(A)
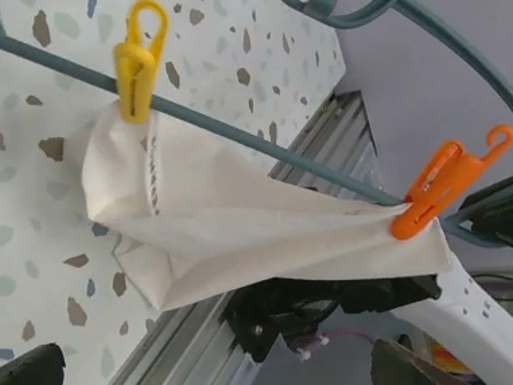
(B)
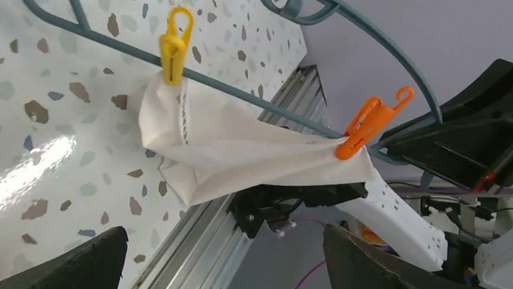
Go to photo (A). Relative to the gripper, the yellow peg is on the left.
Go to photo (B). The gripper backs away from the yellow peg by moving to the right.
